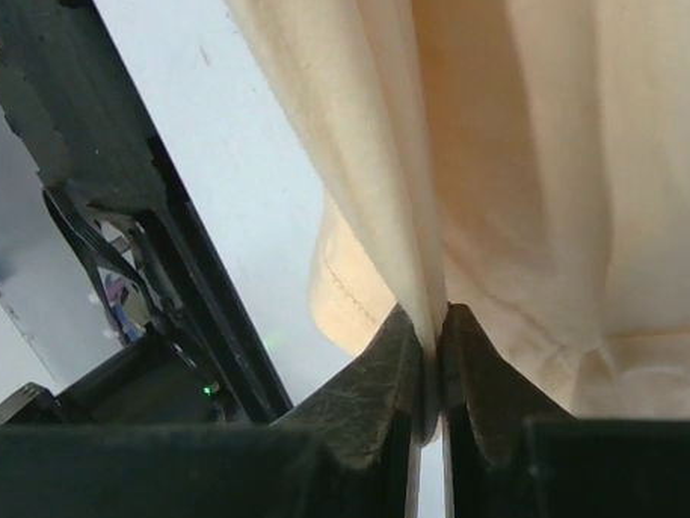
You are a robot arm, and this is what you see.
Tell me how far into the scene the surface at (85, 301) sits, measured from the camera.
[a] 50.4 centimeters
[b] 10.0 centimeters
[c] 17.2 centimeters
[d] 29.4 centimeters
a

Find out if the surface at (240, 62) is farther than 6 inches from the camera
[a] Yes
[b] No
a

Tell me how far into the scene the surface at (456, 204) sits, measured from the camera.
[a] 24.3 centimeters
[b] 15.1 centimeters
b

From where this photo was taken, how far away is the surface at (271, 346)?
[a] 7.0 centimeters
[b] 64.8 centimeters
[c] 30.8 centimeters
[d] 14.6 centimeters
c

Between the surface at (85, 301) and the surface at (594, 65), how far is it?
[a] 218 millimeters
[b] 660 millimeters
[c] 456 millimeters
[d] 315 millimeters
c

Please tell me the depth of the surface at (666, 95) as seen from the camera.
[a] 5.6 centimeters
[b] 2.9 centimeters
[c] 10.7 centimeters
c

